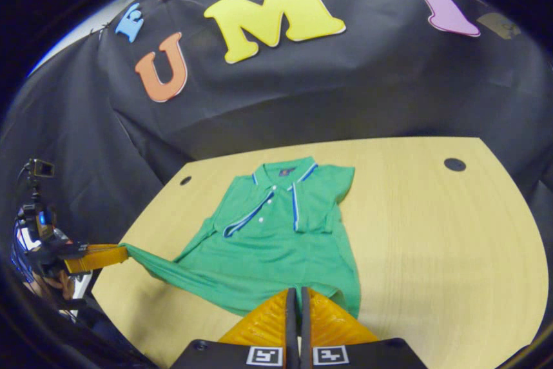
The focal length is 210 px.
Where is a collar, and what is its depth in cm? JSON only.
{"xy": [304, 165], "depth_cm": 54.1}
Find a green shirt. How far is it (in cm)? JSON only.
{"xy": [267, 248], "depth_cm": 35.9}
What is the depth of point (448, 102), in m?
0.376
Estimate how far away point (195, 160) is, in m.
0.822
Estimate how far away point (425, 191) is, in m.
0.357
